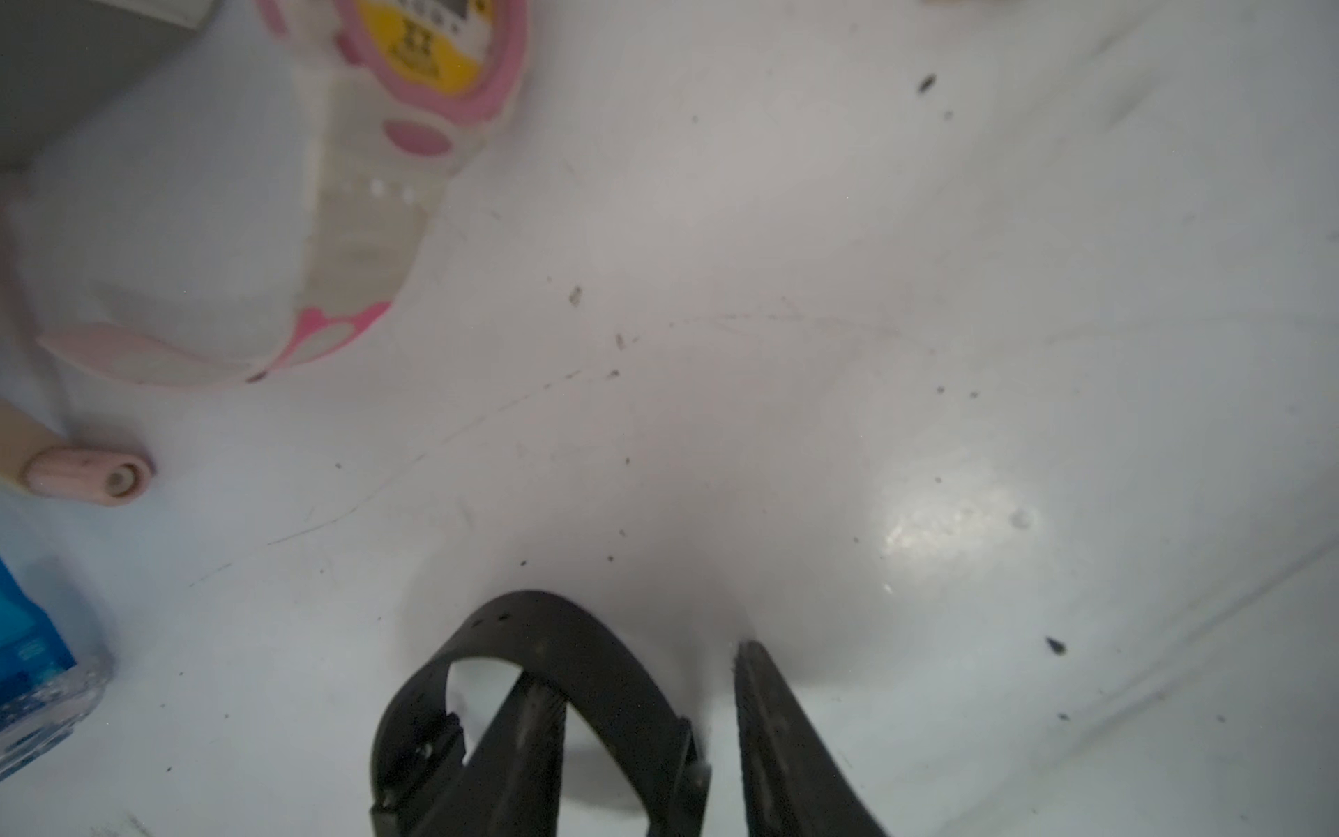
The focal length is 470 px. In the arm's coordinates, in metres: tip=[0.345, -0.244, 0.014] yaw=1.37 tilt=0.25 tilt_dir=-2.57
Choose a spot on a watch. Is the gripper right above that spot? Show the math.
Watch: at (535, 623)
Going straight down, the gripper lands at: (666, 660)
Gap right in the picture ~ -0.025 m
Gap up in the picture ~ 0.010 m
Picture right, in the arm's axes = (cos(yaw), sin(yaw)) = (cos(1.37), sin(1.37)) = (0.199, 0.980)
Picture up, in the arm's axes = (-sin(yaw), cos(yaw)) = (-0.980, 0.199)
Move = gap right * picture right + gap up * picture up = -0.025 * (0.199, 0.980) + 0.010 * (-0.980, 0.199) = (-0.015, -0.023) m
New position = tip + move = (0.345, -0.244) + (-0.015, -0.023) = (0.330, -0.267) m
Distance to move = sqrt((-0.015)**2 + (-0.023)**2) = 0.027 m
Lined up (within 0.02 m)? 0.027 >= 0.02, so no
